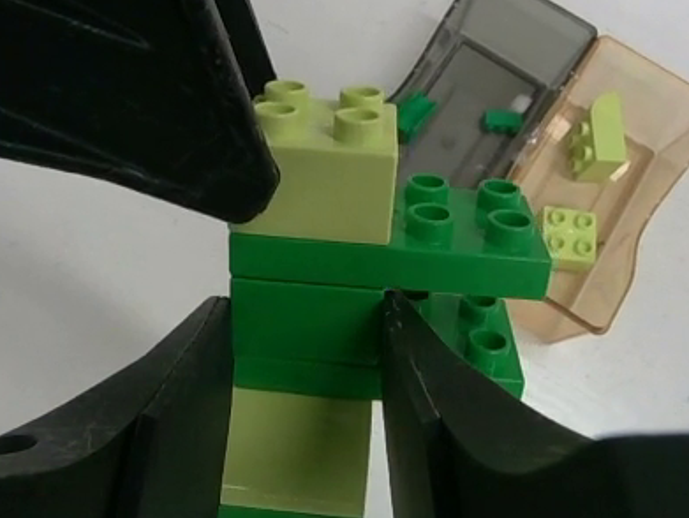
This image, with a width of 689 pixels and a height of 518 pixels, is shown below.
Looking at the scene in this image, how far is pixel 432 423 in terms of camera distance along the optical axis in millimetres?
82

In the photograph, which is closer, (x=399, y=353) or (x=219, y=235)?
(x=399, y=353)

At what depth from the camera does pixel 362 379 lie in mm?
153

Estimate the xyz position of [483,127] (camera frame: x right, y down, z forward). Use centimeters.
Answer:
(8.9, -8.4, 44.2)

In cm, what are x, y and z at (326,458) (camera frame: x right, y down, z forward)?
(-0.4, 4.3, 15.3)

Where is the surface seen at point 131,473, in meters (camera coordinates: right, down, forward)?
(-0.023, 0.023, 0.075)

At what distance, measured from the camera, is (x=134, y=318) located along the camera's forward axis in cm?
39.1

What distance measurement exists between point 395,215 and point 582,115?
34.9 centimetres

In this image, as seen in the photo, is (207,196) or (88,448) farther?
(207,196)

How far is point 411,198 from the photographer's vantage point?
0.496ft

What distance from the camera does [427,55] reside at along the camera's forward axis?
0.42 meters

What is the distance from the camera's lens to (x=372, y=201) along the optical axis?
13.2 cm

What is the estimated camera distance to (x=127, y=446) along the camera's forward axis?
0.250 ft

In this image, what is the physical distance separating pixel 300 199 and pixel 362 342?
0.04 m

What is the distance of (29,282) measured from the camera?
390mm

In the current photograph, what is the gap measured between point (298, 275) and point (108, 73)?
56 mm

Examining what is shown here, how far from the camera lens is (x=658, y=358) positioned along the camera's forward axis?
16.27 inches

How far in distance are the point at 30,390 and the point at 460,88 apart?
31.3 centimetres

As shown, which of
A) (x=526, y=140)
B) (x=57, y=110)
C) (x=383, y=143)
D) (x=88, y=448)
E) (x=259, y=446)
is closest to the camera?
(x=88, y=448)

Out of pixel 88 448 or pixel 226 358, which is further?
pixel 226 358

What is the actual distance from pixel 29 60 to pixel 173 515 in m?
0.07

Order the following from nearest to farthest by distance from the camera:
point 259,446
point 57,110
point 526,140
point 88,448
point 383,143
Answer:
1. point 88,448
2. point 57,110
3. point 383,143
4. point 259,446
5. point 526,140

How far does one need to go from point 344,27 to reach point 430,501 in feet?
1.37
